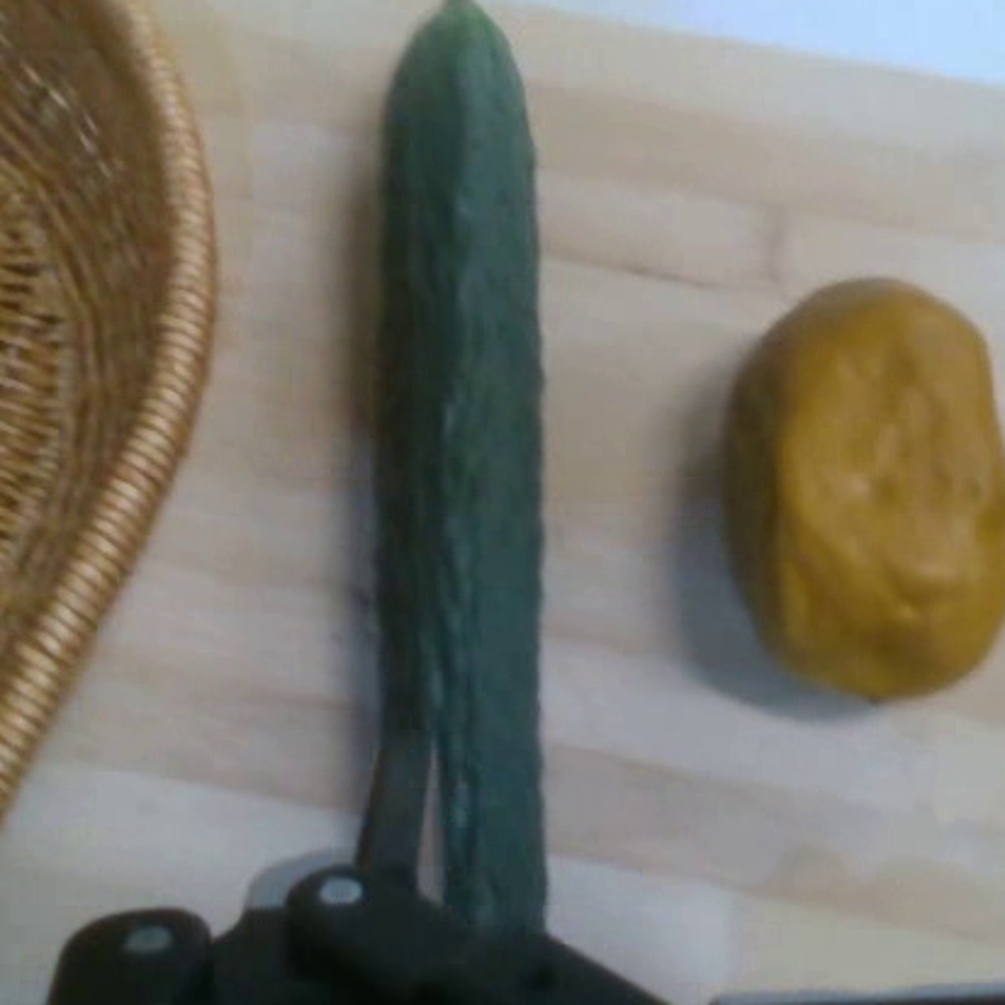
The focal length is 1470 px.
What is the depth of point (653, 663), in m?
0.341
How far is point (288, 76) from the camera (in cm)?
37.9
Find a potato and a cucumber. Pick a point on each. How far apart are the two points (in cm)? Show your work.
Potato: pixel (874, 487), depth ≈ 30.6 cm
Cucumber: pixel (458, 419), depth ≈ 32.2 cm
Offset in the image plane ≈ 8.8 cm
Depth offset = 32.2 - 30.6 = 1.6 cm
Straight-line distance = sqrt(offset in the image plane^2 + depth offset^2) = sqrt(8.8^2 + 1.6^2) = 8.9 cm
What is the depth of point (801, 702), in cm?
34.0
